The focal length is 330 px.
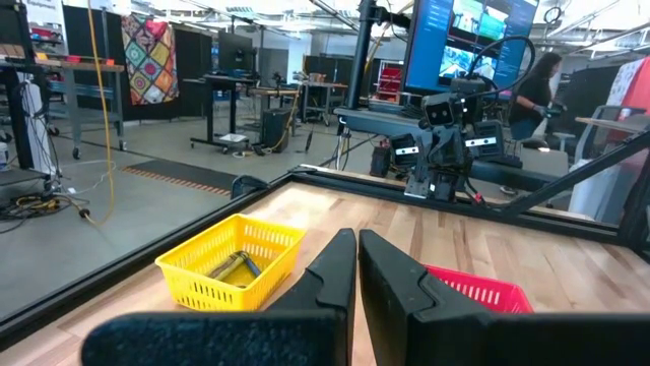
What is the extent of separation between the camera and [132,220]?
2.330 m

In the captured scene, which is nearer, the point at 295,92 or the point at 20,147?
the point at 20,147

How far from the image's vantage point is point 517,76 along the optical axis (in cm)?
139.5

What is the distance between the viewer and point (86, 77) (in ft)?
12.533

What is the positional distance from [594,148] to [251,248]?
12.305 feet

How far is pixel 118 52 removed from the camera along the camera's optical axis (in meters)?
4.829

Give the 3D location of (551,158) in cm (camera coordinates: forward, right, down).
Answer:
(117.1, 80.4, -10.1)

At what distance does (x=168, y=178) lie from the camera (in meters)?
3.188

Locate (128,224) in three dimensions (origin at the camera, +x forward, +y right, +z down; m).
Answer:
(2.260, -1.379, 0.262)

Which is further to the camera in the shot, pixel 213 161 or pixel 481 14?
pixel 213 161

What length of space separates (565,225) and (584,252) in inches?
3.53

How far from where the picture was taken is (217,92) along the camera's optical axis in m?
5.138

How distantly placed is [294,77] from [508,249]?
5.132 meters

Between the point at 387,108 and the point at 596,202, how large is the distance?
2320 millimetres

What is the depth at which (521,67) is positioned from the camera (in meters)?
1.391

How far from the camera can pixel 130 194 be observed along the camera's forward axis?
2.734 metres

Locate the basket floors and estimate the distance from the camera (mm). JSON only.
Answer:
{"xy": [240, 276], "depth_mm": 420}

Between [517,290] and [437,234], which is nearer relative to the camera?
[517,290]

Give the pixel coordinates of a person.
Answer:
(533, 82)
